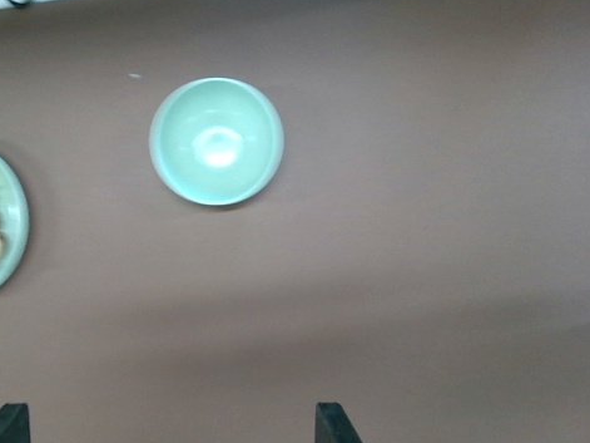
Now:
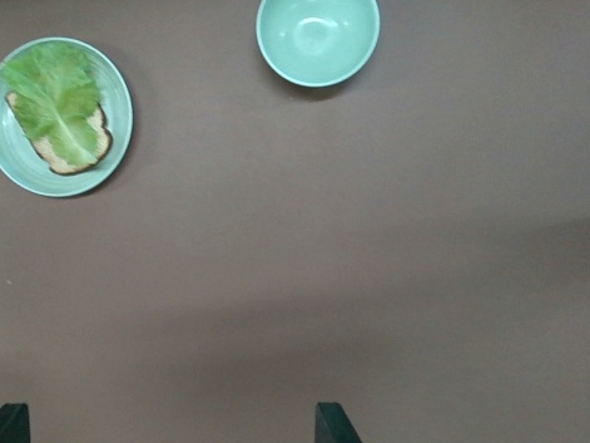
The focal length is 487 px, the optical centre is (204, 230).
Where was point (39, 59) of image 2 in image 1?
out of view
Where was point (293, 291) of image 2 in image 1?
[196, 409]
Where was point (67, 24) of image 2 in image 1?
out of view
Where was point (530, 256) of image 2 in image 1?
[437, 377]
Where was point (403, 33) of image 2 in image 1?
[310, 145]
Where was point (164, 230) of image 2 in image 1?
[60, 340]
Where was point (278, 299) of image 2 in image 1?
[180, 417]
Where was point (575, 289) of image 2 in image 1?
[482, 412]
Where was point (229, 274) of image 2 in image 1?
[129, 389]
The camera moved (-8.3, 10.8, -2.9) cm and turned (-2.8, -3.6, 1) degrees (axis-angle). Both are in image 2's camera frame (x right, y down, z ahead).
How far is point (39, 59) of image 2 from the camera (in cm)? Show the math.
Match in image 1: out of view, so can't triangulate
Estimated depth ≈ 60.3 cm
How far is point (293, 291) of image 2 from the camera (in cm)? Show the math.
Match in image 1: (196, 409)
Lens distortion: small
Without the rotation = (196, 409) rotated by (2.8, 3.6, -1) degrees = (229, 382)
Shift in y = 382 - 291 = 91 px
Pixels from centre = 382 - 230 = 152 px
Depth = (focal length × move down - pixels from centre × move ahead) / shift = (487 × 10.8 - 152 × (-2.9)) / 91 = (5259.6 - (-440.8)) / 91 = 5700.4 / 91 = 62.6 cm
